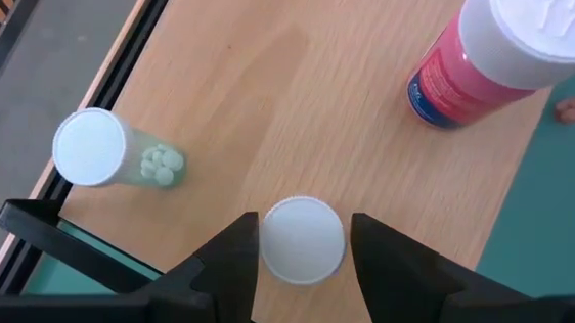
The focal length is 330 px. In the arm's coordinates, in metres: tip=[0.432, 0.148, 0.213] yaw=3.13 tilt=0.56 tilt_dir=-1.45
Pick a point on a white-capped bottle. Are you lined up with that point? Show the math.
White-capped bottle: at (302, 240)
Spot straight below the gripper: (306, 226)
Gap right in the image ≈ -0.002 m
Gap up in the image ≈ -0.004 m
Image right, in the arm's axes = (cos(yaw), sin(yaw)) = (cos(3.13), sin(3.13)) = (-1.000, 0.012)
Image up, in the arm's axes = (-sin(yaw), cos(yaw)) = (-0.012, -1.000)
Move = gap right × image right + gap up × image up = -0.002 × (-1.000, 0.012) + (-0.004) × (-0.012, -1.000) = (0.002, 0.004) m
New position = tip + move = (0.432, 0.148) + (0.002, 0.004) = (0.434, 0.152) m
Distance to move = √(0.002² + 0.004²) = 0.004 m
Lined up (within 0.02 m)? 0.004 < 0.02, so yes
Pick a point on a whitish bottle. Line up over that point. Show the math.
Whitish bottle: at (109, 156)
Spot straight below the gripper: (306, 226)
Gap right in the image ≈ -0.065 m
Gap up in the image ≈ 0.023 m
Image right, in the arm's axes = (cos(yaw), sin(yaw)) = (cos(3.13), sin(3.13)) = (-1.000, 0.012)
Image up, in the arm's axes = (-sin(yaw), cos(yaw)) = (-0.012, -1.000)
Move = gap right × image right + gap up × image up = -0.065 × (-1.000, 0.012) + 0.023 × (-0.012, -1.000) = (0.065, -0.024) m
New position = tip + move = (0.432, 0.148) + (0.065, -0.024) = (0.497, 0.124) m
Distance to move = √(0.065² + (-0.024)²) = 0.069 m
Lined up already (within 0.02 m)? 0.069 ≥ 0.02, so no
